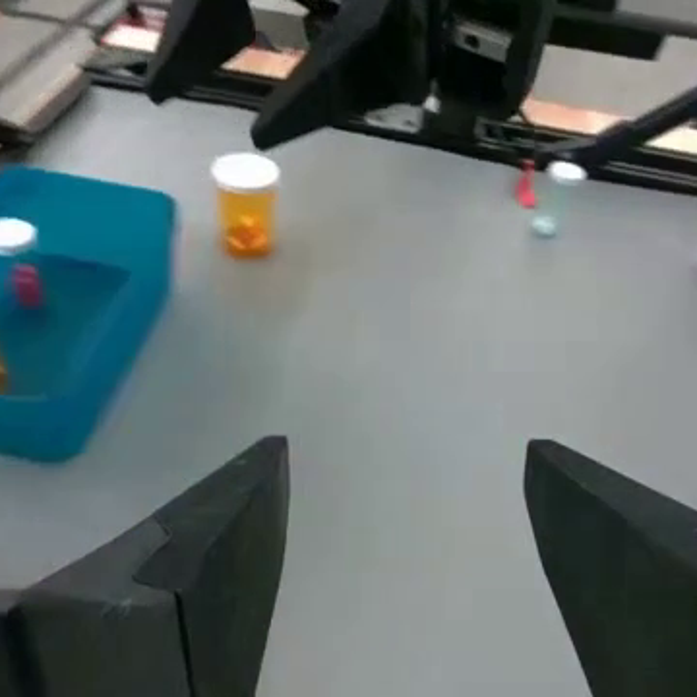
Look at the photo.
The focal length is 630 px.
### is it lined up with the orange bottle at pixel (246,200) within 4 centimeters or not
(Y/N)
N

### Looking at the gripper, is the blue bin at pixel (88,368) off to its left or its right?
That's left.

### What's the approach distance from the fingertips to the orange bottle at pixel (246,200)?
366 millimeters in the pointing direction.

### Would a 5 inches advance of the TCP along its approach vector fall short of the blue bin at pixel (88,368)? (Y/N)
Y

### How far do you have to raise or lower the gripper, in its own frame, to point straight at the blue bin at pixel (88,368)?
Move the gripper 61 millimeters down.

